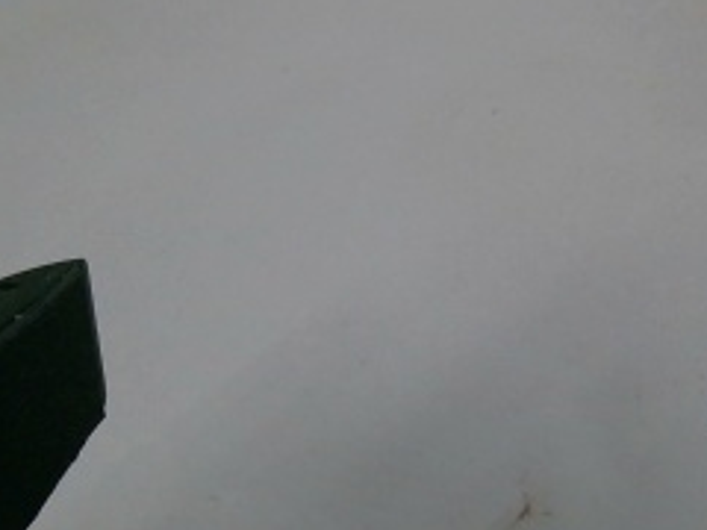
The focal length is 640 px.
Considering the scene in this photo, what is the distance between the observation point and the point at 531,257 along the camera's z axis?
0.564 ft

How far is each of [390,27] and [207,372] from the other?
0.509ft

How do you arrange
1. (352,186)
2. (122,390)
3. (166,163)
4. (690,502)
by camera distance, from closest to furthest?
(690,502), (122,390), (352,186), (166,163)

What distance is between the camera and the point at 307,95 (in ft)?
0.776

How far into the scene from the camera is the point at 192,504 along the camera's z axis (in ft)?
0.498

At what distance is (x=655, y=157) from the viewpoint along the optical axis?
0.183m

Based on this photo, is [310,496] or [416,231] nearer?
[310,496]

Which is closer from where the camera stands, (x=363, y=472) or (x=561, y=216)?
(x=363, y=472)

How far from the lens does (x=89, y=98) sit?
0.269 m

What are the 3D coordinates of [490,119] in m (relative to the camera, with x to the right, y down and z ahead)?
(0.045, -0.047, 0.208)

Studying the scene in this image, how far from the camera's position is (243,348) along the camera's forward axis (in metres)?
0.176

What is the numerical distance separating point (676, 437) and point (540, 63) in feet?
0.442

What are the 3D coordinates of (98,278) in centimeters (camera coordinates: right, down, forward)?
(-8.1, 0.4, 20.4)

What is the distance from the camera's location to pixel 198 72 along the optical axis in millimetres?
262

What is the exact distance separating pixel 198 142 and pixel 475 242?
0.372ft

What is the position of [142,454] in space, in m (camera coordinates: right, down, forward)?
(-0.054, 0.049, 0.163)

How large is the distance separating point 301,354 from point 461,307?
44 mm

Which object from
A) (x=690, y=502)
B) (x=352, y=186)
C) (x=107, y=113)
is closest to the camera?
(x=690, y=502)

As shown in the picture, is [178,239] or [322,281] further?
[178,239]

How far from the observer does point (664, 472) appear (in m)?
0.132

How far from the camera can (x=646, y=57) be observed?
0.684 ft

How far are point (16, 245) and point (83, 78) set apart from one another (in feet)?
0.309

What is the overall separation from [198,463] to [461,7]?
0.193m
